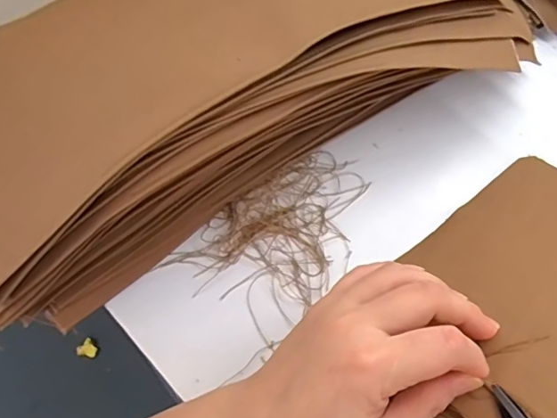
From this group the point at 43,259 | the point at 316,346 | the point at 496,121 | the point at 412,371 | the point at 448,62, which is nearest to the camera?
the point at 412,371

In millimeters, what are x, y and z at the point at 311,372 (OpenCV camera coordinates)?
(16, 77, 235)

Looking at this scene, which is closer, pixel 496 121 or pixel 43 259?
pixel 43 259

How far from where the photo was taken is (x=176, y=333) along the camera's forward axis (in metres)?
0.339

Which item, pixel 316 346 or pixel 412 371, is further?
pixel 316 346

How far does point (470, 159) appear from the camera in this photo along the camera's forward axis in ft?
1.227

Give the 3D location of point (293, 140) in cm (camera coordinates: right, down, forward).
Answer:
(1.3, -4.7, 37.2)

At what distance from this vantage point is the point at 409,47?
0.332m

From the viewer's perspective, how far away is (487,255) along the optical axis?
312 mm

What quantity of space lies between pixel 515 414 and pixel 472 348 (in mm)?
44

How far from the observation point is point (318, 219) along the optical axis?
36.7 centimetres

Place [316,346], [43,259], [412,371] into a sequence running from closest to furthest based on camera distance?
1. [412,371]
2. [316,346]
3. [43,259]

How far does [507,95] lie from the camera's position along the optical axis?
397mm

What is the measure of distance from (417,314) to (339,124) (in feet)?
0.602

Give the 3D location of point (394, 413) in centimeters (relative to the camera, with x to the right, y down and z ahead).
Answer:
(5.7, 10.0, 23.4)

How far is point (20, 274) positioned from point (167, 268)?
0.284 ft

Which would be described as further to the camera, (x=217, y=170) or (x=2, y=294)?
(x=217, y=170)

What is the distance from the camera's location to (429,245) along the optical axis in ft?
1.120

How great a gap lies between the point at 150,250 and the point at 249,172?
0.283 feet

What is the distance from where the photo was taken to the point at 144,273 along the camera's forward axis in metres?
0.363

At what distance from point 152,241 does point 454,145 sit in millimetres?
230

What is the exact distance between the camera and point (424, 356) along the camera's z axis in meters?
0.218

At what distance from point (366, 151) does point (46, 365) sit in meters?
1.877
